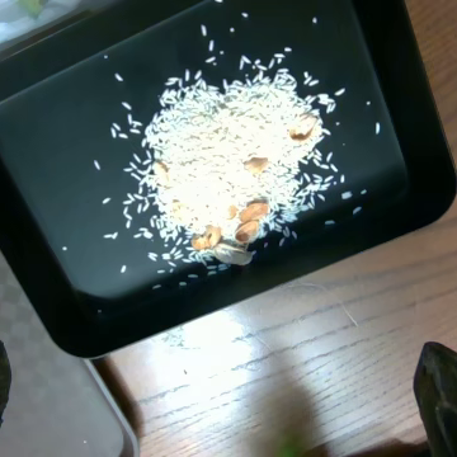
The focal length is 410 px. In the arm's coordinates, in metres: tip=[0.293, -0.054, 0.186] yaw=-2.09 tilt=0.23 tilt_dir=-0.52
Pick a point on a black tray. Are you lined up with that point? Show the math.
Black tray: at (26, 116)
Spot straight below the gripper: (208, 221)
Error right in the image ≈ -0.121 m
Error up in the image ≈ 0.070 m
Image right, in the arm's axes = (cos(yaw), sin(yaw)) = (cos(-2.09), sin(-2.09)) = (-0.496, -0.868)
Image up, in the arm's axes = (-sin(yaw), cos(yaw)) = (0.868, -0.496)
Move = error right × image right + error up × image up = -0.121 × (-0.496, -0.868) + 0.070 × (0.868, -0.496) = (0.121, 0.070) m
Goal = tip + move = (0.293, -0.054) + (0.121, 0.070) = (0.414, 0.016) m
Distance to move = √(0.121² + 0.070²) = 0.140 m
Lined up (within 0.02 m)? 0.140 ≥ 0.02, so no
